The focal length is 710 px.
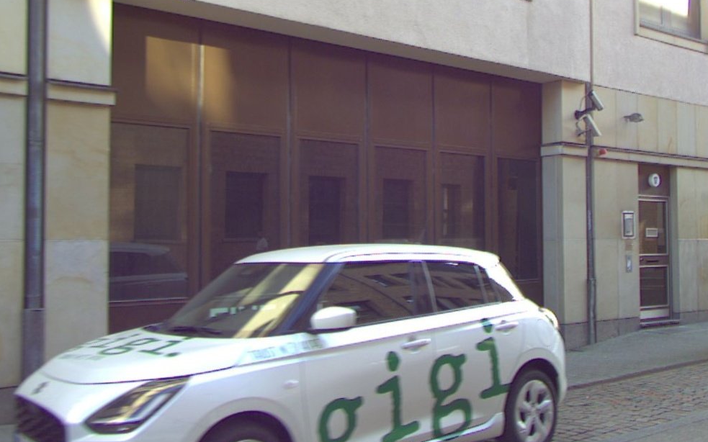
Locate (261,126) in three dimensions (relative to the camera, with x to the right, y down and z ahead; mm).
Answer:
(-1127, -1101, 8477)

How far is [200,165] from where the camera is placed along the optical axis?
7.99 m

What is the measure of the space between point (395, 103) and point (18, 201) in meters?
5.14

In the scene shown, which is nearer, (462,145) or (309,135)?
(309,135)

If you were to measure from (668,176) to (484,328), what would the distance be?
32.0 feet

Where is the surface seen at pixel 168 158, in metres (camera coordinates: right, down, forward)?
(-3.76, -1.21, 14.09)

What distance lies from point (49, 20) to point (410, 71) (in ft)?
16.5

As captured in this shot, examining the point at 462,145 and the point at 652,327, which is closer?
the point at 462,145

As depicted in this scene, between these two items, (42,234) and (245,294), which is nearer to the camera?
(245,294)

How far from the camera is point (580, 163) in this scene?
1174cm

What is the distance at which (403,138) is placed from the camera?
32.4 feet

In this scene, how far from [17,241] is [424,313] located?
4.05 metres

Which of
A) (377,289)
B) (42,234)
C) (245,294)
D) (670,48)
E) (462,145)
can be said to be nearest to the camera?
(245,294)

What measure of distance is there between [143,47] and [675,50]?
1023cm

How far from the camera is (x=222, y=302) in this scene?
14.2 ft

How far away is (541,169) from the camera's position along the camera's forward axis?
11553mm

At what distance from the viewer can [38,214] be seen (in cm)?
660

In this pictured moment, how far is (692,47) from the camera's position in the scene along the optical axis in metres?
13.8

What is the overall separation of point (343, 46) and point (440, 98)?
5.90ft

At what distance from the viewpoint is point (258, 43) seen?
27.7 feet

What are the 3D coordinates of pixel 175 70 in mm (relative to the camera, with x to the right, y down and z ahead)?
(-2002, -1607, 7789)

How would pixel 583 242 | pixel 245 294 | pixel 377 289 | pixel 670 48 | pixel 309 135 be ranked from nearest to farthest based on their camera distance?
pixel 245 294 → pixel 377 289 → pixel 309 135 → pixel 583 242 → pixel 670 48

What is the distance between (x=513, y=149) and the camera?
1139 centimetres
